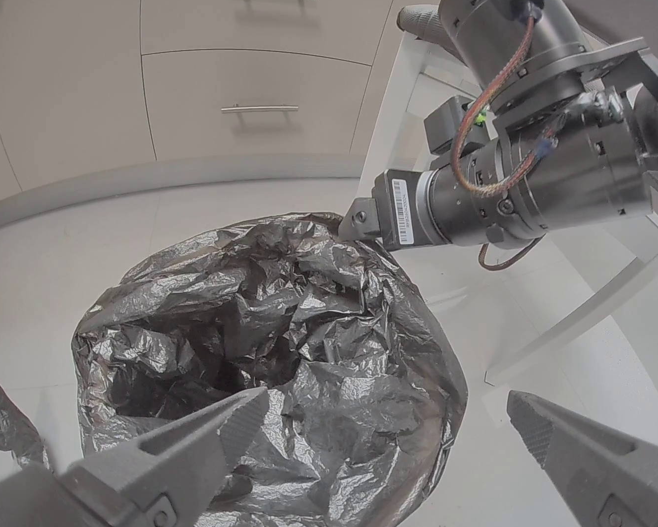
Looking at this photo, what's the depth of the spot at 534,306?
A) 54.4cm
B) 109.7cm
A
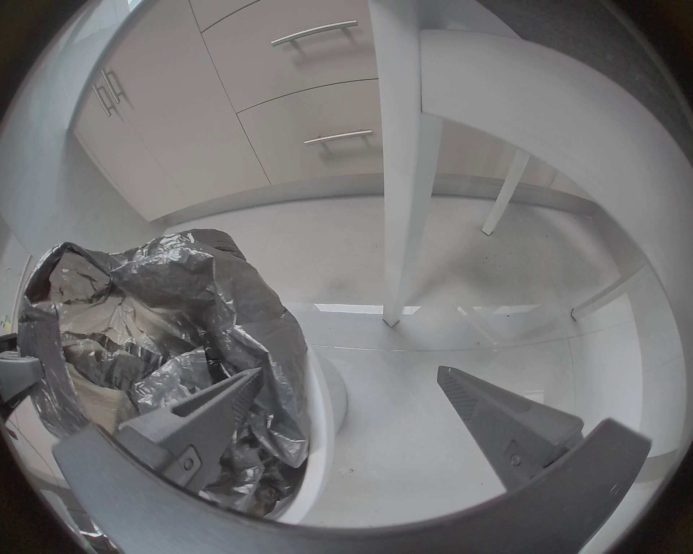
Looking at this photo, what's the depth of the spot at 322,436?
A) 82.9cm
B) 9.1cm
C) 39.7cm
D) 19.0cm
B
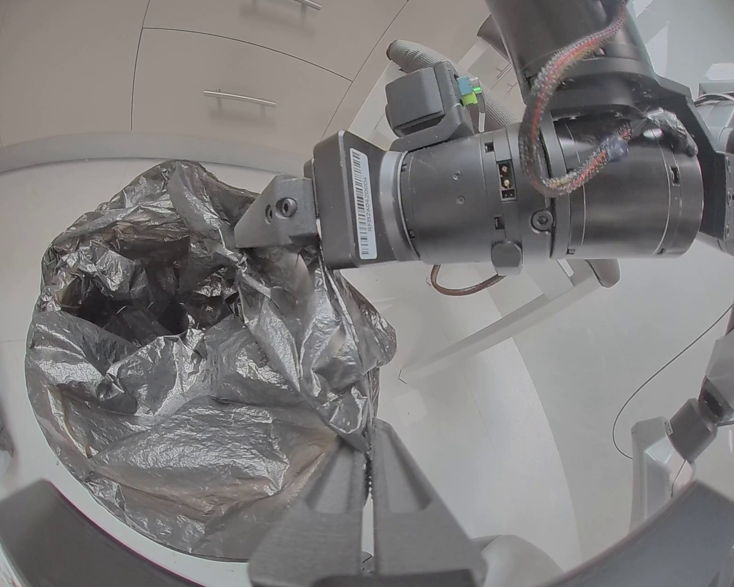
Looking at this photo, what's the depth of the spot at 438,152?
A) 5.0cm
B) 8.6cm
B
